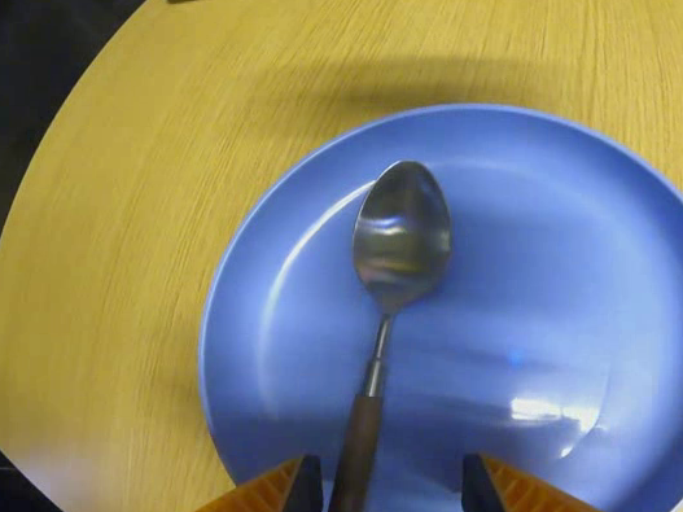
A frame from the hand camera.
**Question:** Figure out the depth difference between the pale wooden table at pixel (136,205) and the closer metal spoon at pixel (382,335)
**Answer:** It's 3.1 inches farther away.

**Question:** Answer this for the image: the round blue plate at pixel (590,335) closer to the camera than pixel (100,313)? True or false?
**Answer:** true

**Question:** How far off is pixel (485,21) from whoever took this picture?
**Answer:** Estimated at 7.8 inches.

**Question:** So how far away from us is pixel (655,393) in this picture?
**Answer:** The depth is 4.5 inches.

